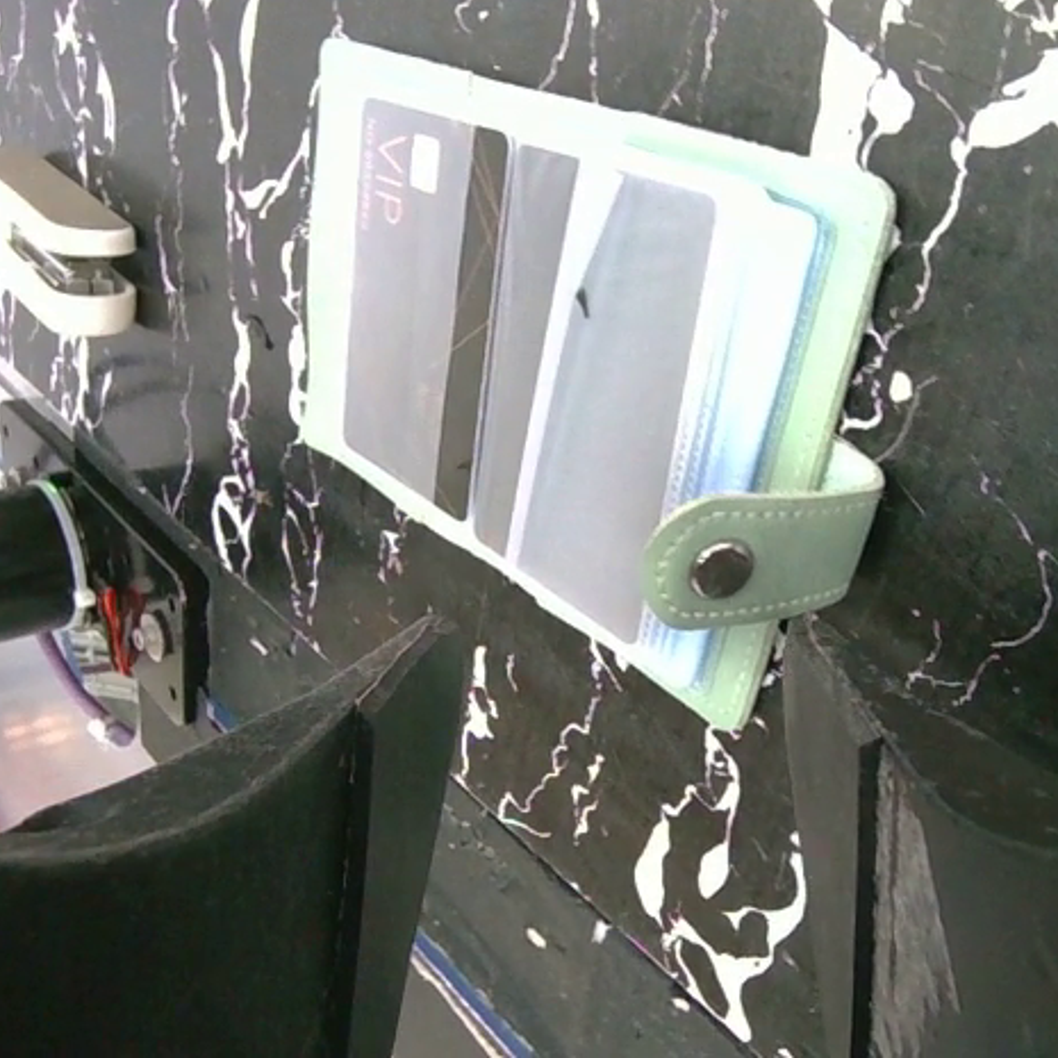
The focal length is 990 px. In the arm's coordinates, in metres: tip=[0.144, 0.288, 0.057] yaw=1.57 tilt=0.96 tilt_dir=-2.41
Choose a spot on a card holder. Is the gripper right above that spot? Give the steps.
Card holder: at (590, 294)
Where the gripper would land: (654, 626)
Gap right in the image ≈ -0.041 m
Gap up in the image ≈ 0.051 m
Image right, in the arm's axes = (cos(yaw), sin(yaw)) = (cos(1.57), sin(1.57)) = (0.001, 1.000)
Image up, in the arm's axes = (-sin(yaw), cos(yaw)) = (-1.000, 0.001)
Move = gap right · image right + gap up · image up = -0.041 · (0.001, 1.000) + 0.051 · (-1.000, 0.001) = (-0.051, -0.041) m
New position = tip + move = (0.144, 0.288) + (-0.051, -0.041) = (0.093, 0.247) m
Length of the move = √((-0.051)² + (-0.041)²) = 0.065 m
Lined up (within 0.02 m)? 0.065 ≥ 0.02, so no
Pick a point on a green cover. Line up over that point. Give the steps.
Green cover: at (576, 126)
Where the gripper would land: (654, 626)
Gap right in the image ≈ -0.048 m
Gap up in the image ≈ 0.083 m
Image right, in the arm's axes = (cos(yaw), sin(yaw)) = (cos(1.57), sin(1.57)) = (0.001, 1.000)
Image up, in the arm's axes = (-sin(yaw), cos(yaw)) = (-1.000, 0.001)
Move = gap right · image right + gap up · image up = -0.048 · (0.001, 1.000) + 0.083 · (-1.000, 0.001) = (-0.083, -0.048) m
New position = tip + move = (0.144, 0.288) + (-0.083, -0.048) = (0.061, 0.240) m
Length of the move = √((-0.083)² + (-0.048)²) = 0.096 m
Already lined up (within 0.02 m)? 0.096 ≥ 0.02, so no
